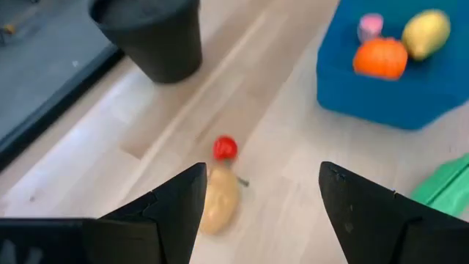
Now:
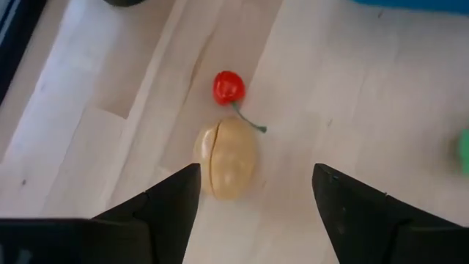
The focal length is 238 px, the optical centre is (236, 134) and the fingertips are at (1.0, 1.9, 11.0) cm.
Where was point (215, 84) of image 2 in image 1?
[215, 144]
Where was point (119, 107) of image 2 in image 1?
[137, 151]
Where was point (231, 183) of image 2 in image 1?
[213, 219]
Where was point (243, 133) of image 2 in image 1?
[230, 180]
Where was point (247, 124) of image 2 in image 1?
[235, 177]
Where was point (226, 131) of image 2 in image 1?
[218, 174]
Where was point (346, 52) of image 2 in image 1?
[315, 140]
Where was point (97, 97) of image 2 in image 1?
[121, 141]
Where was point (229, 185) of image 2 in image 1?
[211, 221]
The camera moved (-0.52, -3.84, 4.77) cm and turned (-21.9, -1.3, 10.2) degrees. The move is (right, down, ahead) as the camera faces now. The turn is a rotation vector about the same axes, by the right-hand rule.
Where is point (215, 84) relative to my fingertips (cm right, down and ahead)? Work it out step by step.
In image 1: (215, 144)
Lens distortion: small
Without the rotation = (215, 144) rotated by (21.9, 1.3, -10.2) degrees = (213, 54)
Parallax in y = 54 - 84 = -30 px
Pixels from centre = 54 - 134 = -80 px
Depth = (focal length · move down - pixels from centre · move ahead) / parallax = (238 · (-3.84) - (-80) · 4.77) / (-30) = (-913.92 - (-381.6)) / (-30) = -532.32 / (-30) = 17.7 cm
Right of the camera = (x - centre x) · depth / focal length = (215 - 236) · 17.7 / 238 = -1.6 cm
Down from the camera = (y - centre y) · depth / focal length = (84 - 134) · 17.7 / 238 = -3.7 cm
From the fingertips = (right, down, depth) - fingertips = (-1.6, -3.7, 17.7) - (1.0, 1.9, 11.0) = (-2.6, -5.6, 6.7) cm
Between the fingers? no
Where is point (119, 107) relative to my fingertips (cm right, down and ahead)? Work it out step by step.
In image 1: (137, 151)
Lens distortion: small
Without the rotation = (137, 151) rotated by (21.9, 1.3, -10.2) degrees = (137, 76)
Parallax in y = 76 - 107 = -31 px
Pixels from centre = 76 - 134 = -58 px
Depth = (focal length · move down - pixels from centre · move ahead) / parallax = (238 · (-3.84) - (-58) · 4.77) / (-31) = (-913.92 - (-276.66)) / (-31) = -637.26 / (-31) = 20.6 cm
Right of the camera = (x - centre x) · depth / focal length = (119 - 236) · 20.6 / 238 = -10.1 cm
Down from the camera = (y - centre y) · depth / focal length = (107 - 134) · 20.6 / 238 = -2.3 cm
From the fingertips = (right, down, depth) - fingertips = (-10.1, -2.3, 20.6) - (1.0, 1.9, 11.0) = (-11.1, -4.2, 9.6) cm
Between the fingers? no
